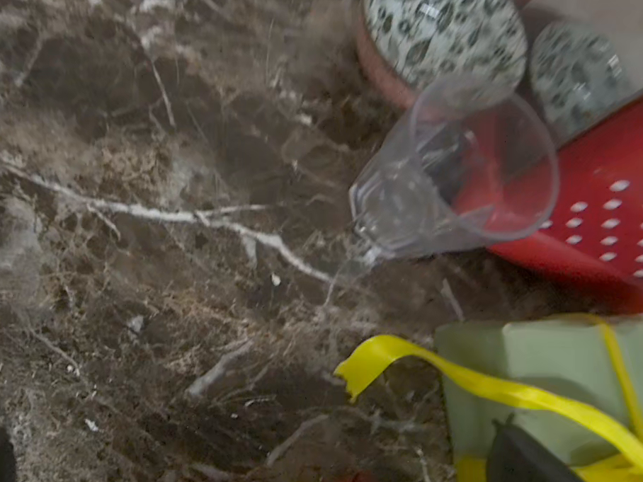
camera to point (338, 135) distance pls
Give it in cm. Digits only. 32.6
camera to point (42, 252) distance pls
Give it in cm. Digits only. 23.9
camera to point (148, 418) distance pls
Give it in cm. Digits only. 24.4
